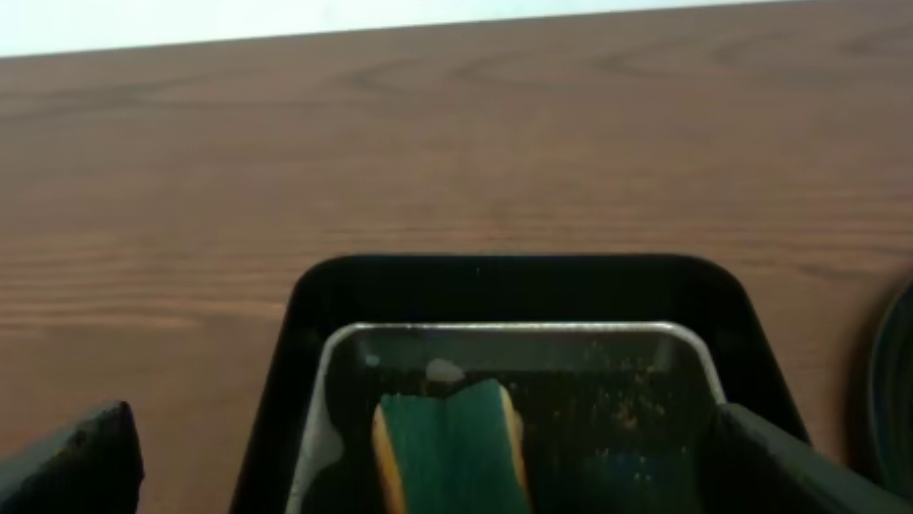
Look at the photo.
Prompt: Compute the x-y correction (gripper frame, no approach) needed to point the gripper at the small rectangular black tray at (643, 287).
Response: 99 mm to the right, 89 mm down

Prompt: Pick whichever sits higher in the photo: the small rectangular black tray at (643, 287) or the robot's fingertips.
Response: The small rectangular black tray at (643, 287)

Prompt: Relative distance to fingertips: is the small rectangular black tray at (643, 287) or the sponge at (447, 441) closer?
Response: The sponge

